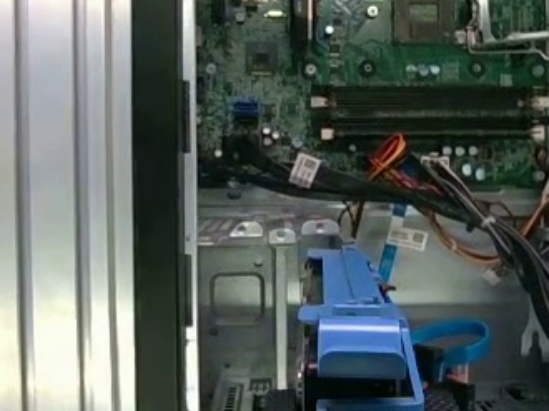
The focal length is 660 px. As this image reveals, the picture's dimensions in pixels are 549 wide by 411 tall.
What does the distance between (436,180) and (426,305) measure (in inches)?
4.45

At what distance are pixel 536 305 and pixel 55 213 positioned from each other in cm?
31.5

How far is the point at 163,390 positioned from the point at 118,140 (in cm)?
21.7

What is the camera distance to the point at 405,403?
0.13m

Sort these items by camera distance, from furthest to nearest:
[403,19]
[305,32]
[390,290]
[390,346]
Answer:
[390,290], [403,19], [305,32], [390,346]

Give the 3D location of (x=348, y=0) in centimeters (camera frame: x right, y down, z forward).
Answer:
(5.0, -13.8, 43.6)

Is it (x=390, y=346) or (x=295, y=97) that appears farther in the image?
(x=295, y=97)

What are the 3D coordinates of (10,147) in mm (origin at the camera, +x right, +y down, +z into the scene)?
(-180, -40, 460)

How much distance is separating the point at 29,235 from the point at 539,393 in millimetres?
372

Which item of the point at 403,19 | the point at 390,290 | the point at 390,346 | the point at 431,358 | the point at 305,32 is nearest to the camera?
the point at 390,346

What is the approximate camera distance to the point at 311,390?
13.8cm

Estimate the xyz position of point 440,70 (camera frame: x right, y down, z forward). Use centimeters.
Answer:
(11.3, -9.2, 44.0)

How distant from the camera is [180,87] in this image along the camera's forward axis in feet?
0.94

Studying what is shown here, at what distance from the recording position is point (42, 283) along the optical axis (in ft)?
1.53

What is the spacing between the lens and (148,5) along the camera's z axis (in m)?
0.28

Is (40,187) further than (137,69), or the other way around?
(40,187)

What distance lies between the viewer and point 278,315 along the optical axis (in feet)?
1.48

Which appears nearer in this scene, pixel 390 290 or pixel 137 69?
pixel 137 69

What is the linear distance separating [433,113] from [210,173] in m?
0.15

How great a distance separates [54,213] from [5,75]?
0.10m

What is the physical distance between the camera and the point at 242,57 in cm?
43.8

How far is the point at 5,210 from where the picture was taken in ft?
1.52

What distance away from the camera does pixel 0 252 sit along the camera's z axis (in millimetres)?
464
